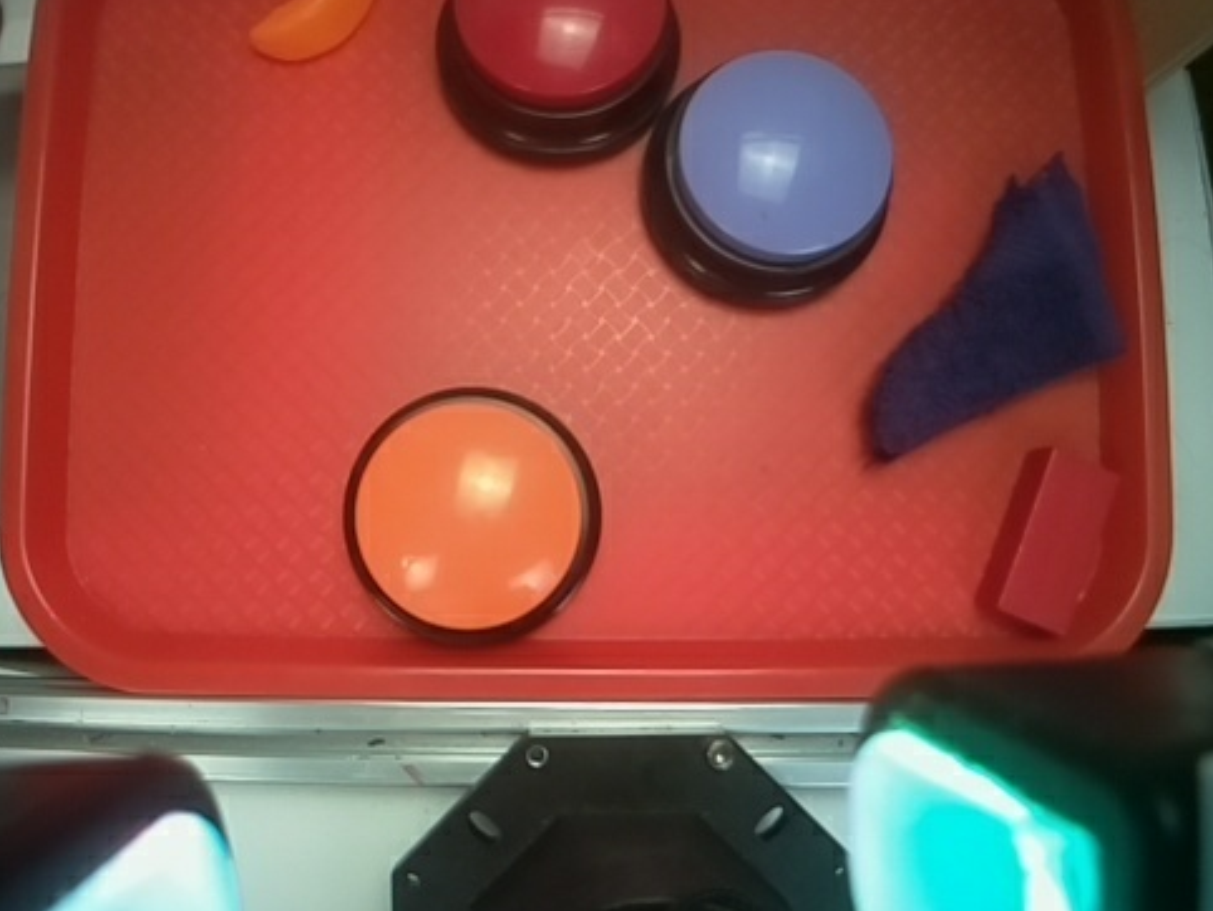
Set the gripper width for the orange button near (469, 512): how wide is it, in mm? about 78 millimetres
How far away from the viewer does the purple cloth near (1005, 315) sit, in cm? about 28.3 centimetres
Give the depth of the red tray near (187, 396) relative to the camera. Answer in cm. about 29.4 centimetres
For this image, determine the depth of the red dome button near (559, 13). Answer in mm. about 268 millimetres
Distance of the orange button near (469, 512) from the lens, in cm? about 25.8 centimetres
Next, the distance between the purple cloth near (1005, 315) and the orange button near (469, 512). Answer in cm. about 19.7 centimetres
